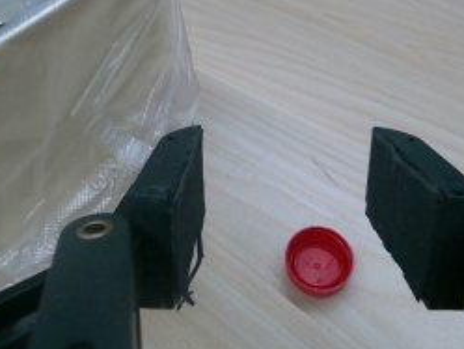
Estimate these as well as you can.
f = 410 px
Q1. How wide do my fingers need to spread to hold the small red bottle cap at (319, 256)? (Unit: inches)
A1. 1.3 inches

